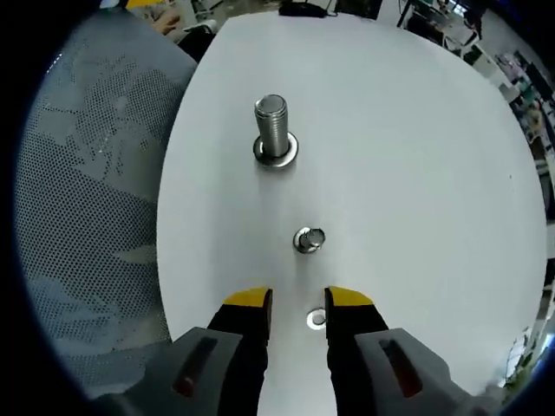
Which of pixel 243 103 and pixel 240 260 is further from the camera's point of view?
pixel 243 103

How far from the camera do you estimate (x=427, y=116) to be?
19.1 centimetres

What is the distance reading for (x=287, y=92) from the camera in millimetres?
186

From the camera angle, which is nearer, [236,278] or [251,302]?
[251,302]

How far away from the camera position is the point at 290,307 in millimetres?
138

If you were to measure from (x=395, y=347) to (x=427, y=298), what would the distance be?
6.00 inches

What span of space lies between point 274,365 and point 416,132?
1.019ft

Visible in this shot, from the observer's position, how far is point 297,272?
145 millimetres

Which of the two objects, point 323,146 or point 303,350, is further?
point 323,146

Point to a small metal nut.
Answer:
(309, 240)

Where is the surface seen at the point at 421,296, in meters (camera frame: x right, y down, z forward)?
(0.139, 0.093, 0.139)

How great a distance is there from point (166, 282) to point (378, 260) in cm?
20.2

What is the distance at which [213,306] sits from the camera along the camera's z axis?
0.14 metres

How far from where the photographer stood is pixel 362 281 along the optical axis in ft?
0.47

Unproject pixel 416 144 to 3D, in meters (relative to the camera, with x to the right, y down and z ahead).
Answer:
(0.158, -0.079, 0.177)

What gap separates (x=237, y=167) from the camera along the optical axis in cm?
16.3

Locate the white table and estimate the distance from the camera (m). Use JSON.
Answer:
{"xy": [417, 172], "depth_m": 0.168}

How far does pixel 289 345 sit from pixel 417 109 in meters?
0.34

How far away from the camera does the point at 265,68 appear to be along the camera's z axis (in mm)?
198
